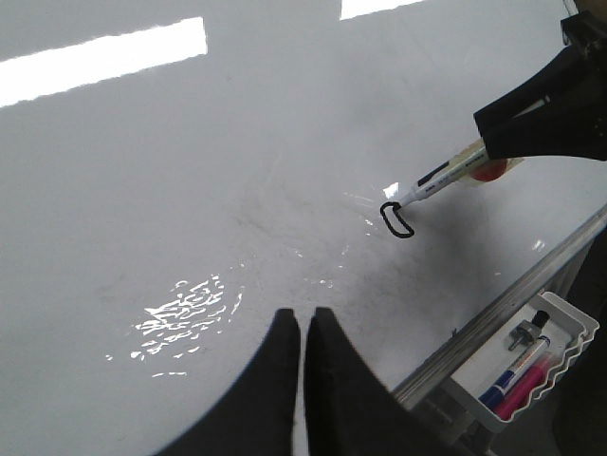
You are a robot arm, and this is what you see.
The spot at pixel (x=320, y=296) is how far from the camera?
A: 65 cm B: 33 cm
B
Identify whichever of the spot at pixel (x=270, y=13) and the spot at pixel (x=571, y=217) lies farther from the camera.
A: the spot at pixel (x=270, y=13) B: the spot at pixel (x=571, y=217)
B
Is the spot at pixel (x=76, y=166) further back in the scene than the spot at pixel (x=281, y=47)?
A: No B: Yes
A
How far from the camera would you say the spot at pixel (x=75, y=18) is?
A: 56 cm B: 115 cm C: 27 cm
C
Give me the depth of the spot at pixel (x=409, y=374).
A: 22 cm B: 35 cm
B
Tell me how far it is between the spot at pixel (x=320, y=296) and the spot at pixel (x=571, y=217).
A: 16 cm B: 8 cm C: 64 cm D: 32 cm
D
